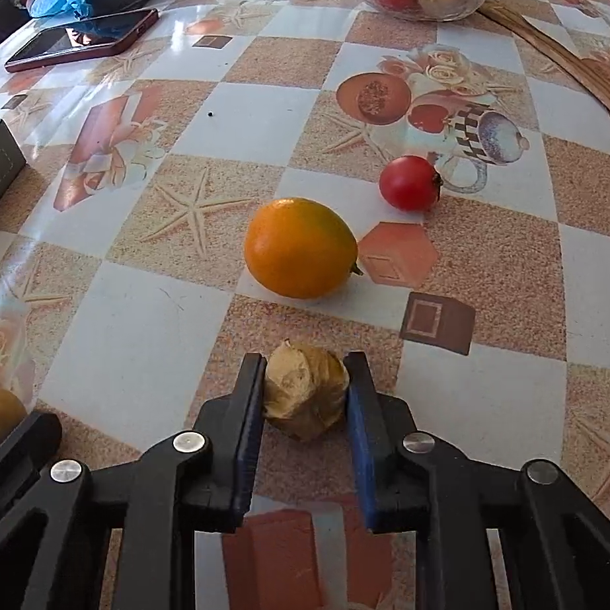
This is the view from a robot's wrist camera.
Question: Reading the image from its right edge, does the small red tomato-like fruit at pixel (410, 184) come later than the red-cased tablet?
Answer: no

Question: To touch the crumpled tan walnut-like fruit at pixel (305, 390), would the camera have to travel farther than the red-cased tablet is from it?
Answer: no

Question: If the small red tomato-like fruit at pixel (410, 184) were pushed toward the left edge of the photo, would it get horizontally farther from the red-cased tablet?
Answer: no

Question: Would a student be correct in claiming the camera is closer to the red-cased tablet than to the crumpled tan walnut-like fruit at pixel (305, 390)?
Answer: no

